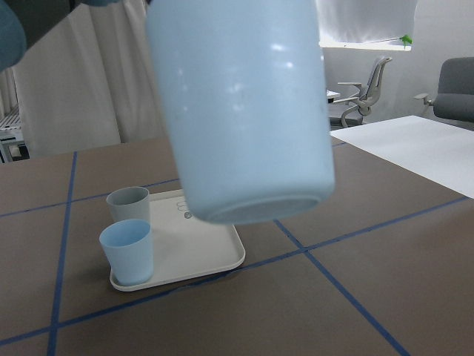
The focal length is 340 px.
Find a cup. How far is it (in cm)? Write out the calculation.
Location: (130, 256)
Opposite edges: (121, 221), (141, 282)
Size in the image = √((141 - 121)² + (282 - 221)²) = 64 px
Physical size ≈ 10.1 cm
Distance = focal length · physical size / size in the image = 340 · 10.1 / 64 = 53.7 cm
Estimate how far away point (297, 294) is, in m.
0.50
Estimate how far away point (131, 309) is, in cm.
49.7
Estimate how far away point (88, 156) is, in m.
1.11
